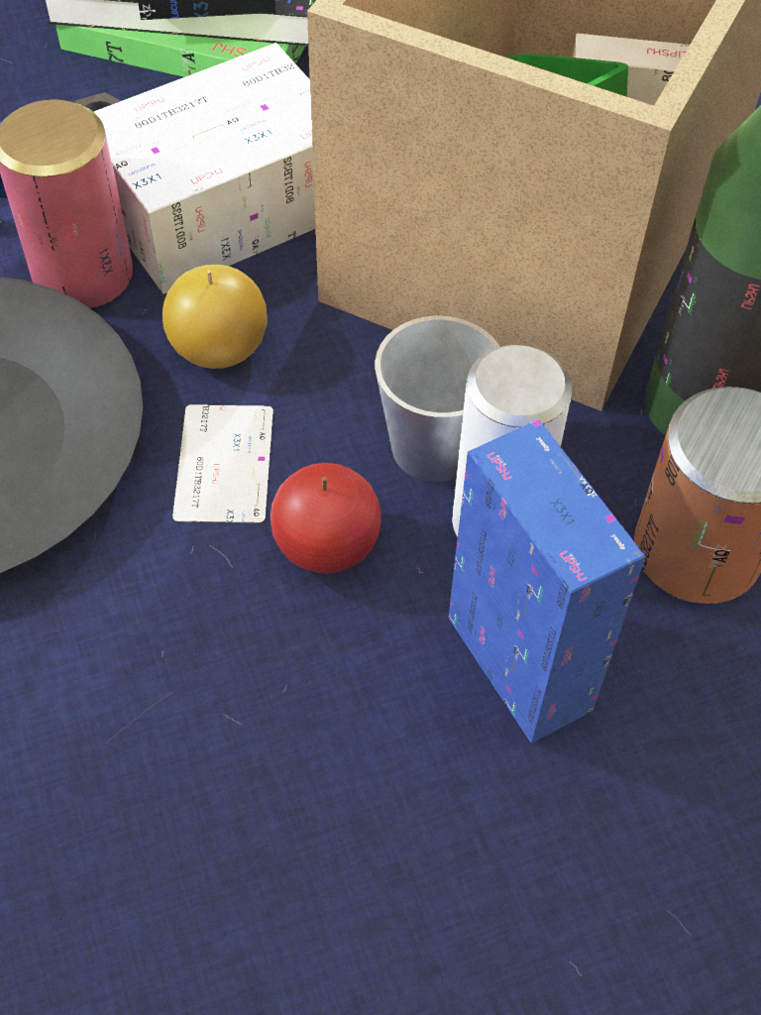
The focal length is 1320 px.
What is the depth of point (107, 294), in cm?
85.4
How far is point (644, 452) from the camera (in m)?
0.80
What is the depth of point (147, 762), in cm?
68.7
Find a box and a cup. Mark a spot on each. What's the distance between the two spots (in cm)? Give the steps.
Box: at (214, 164), depth: about 83.3 cm
Cup: at (428, 383), depth: about 79.3 cm
Difference across the image: about 19.6 cm
Depth difference = 83.3 - 79.3 = 4.0 cm
Straight-line distance = sqrt(difference across the image^2 + depth difference^2) = sqrt(19.6^2 + 4.0^2) = 20.0 cm
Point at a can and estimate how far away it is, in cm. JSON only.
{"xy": [706, 500], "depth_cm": 66.3}
